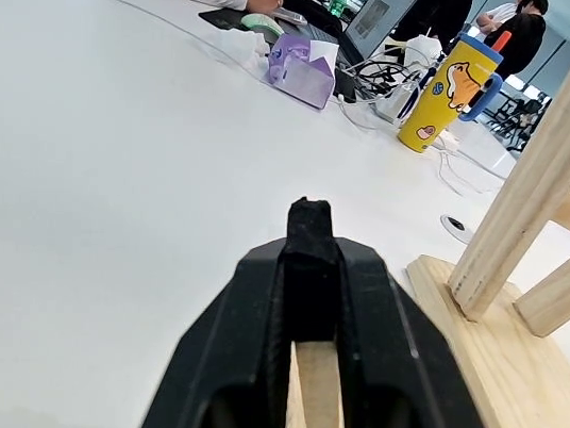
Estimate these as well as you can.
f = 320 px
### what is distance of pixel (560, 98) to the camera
roughly 19.3 cm

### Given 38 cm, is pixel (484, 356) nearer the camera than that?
yes

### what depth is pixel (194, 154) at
roughly 30.4 cm

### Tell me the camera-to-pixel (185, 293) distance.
roughly 19.5 cm

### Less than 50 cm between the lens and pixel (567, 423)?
yes

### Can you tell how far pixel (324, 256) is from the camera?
roughly 7.7 cm

